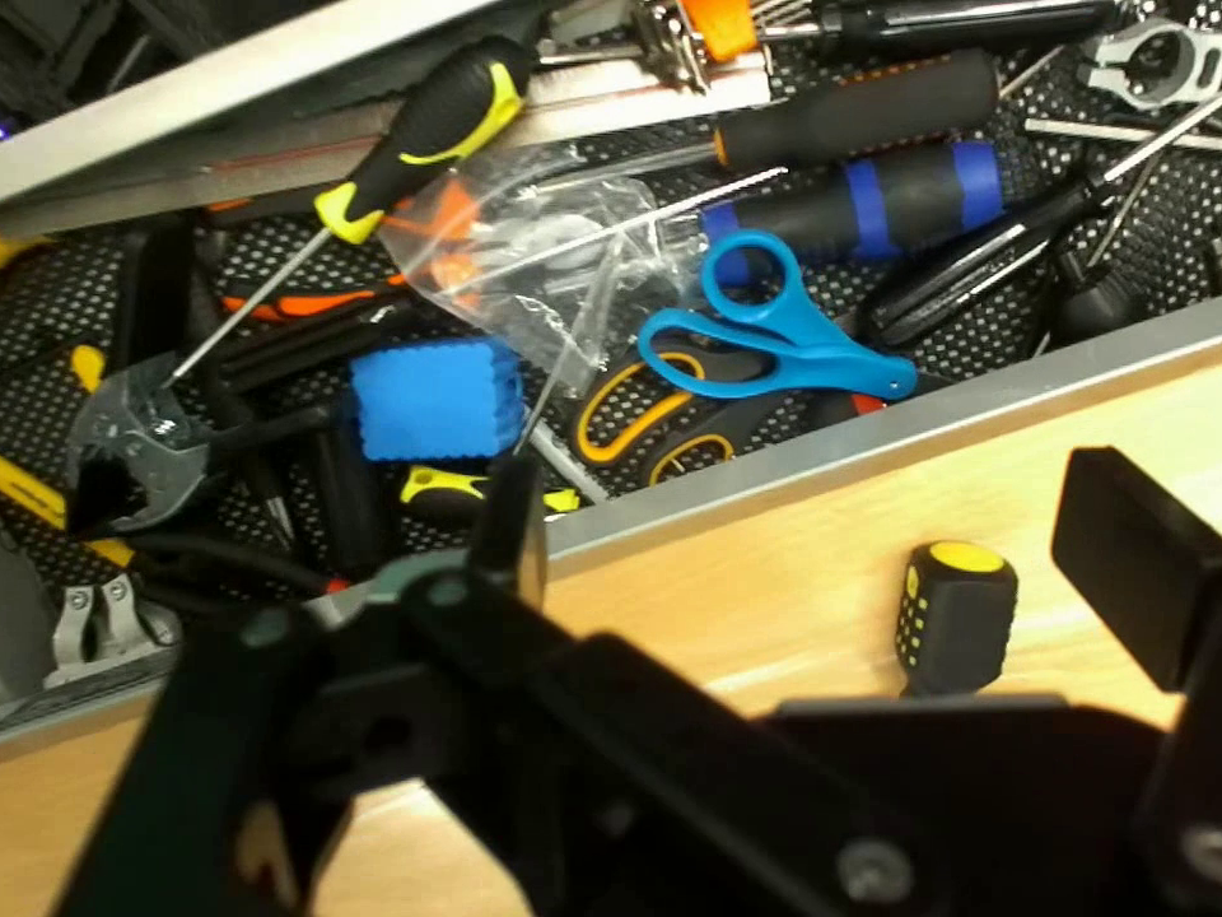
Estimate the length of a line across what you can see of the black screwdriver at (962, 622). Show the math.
Physical size ≈ 3.9 cm
Edges: (897, 614), (1011, 629)
Apparent size = sqrt((1011 - 897)^2 + (629 - 614)^2) = 115 px
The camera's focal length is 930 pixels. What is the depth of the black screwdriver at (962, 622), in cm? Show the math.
Distance from the camera = focal length * physical size / apparent size = 930 * 3.9 / 115 = 31.5 cm
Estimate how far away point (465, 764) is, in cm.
10.2
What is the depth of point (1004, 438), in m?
0.349
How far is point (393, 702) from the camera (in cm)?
9.9
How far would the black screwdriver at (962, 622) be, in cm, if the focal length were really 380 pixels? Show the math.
Distance from the camera = focal length * physical size / apparent size = 380 * 3.9 / 115 = 12.9 cm
